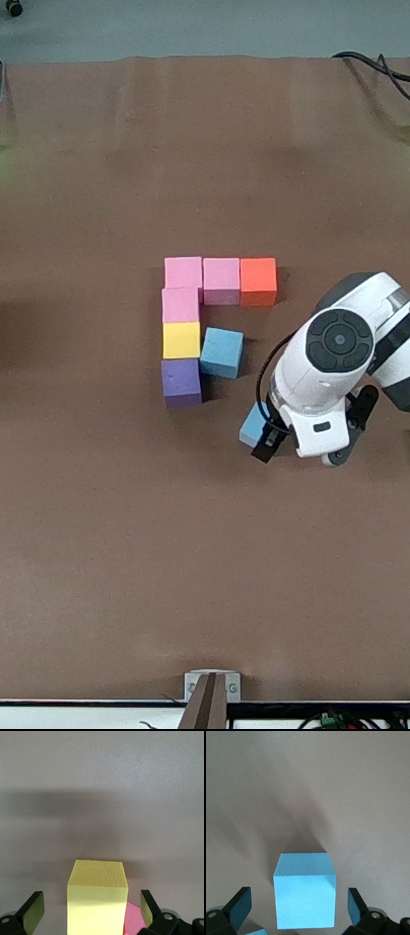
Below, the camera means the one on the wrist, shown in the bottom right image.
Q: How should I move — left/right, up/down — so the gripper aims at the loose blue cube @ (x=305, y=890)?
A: right by 0.6 centimeters, up by 0.9 centimeters
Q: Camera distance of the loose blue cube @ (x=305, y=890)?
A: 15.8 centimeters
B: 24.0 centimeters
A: A
